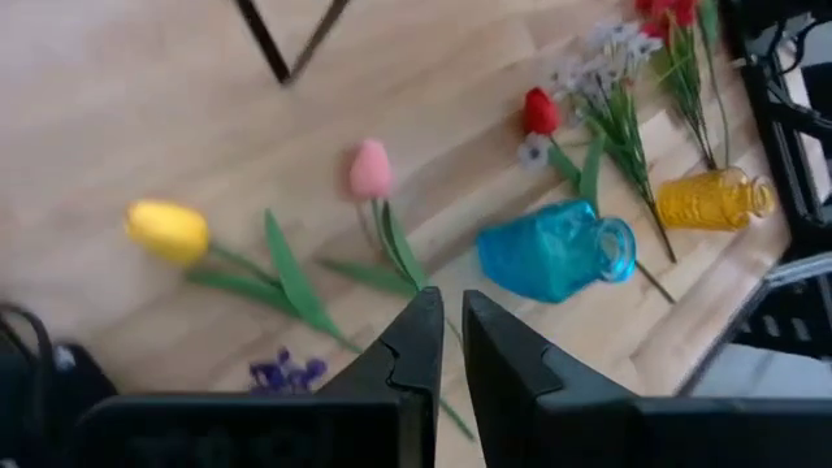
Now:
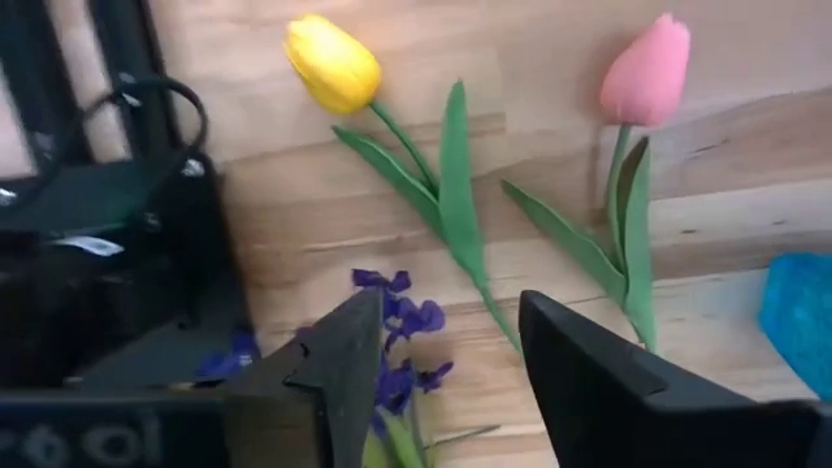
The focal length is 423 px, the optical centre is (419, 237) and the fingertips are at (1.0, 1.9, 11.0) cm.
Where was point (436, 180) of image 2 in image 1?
[275, 277]
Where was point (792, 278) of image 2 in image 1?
[488, 246]
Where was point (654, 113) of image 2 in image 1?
[384, 187]
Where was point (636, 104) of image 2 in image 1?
[373, 186]
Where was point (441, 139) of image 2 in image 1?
[269, 249]
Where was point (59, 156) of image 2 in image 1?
out of view
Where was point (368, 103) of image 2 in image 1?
[209, 247]
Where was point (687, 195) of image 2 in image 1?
[422, 223]
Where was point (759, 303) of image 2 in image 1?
[481, 264]
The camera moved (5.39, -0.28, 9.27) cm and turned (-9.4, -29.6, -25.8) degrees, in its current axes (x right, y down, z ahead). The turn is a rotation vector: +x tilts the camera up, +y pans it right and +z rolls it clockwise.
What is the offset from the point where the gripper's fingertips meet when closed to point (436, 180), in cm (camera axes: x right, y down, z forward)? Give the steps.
Match in image 1: (275, 277)
Lens distortion: small
Corrected for the turn = (275, 277) rotated by (9.4, 29.6, 25.8) degrees = (505, 192)
Shift in x = 505 - 436 = 69 px
Pixels from centre = 505 - 419 = 86 px
Depth = (focal length * move right - pixels from centre * move ahead) / shift = (423 * 5.39 - 86 * 9.27) / 69 = (2279.97 - 797.22) / 69 = 1482.75 / 69 = 21.5 cm
Right of the camera = (x - centre x) * depth / focal length = (436 - 419) * 21.5 / 423 = 0.9 cm
Down from the camera = (y - centre y) * depth / focal length = (180 - 237) * 21.5 / 423 = -2.9 cm
From the fingertips = (right, down, depth) - fingertips = (0.9, -2.9, 21.5) - (1.0, 1.9, 11.0) = (-0.1, -4.8, 10.5) cm
Between the fingers? no
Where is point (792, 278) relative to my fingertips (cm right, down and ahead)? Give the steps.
Match in image 1: (488, 246)
Lens distortion: small, but the parallax is too slight for a reliable depth
Depth ~ 20.2 cm
Right of the camera ~ 18.1 cm
Down from the camera ~ 2.0 cm
From the fingertips = (right, down, depth) - fingertips = (18.1, 2.0, 20.2) - (1.0, 1.9, 11.0) = (17.1, 0.1, 9.2) cm
Between the fingers? no
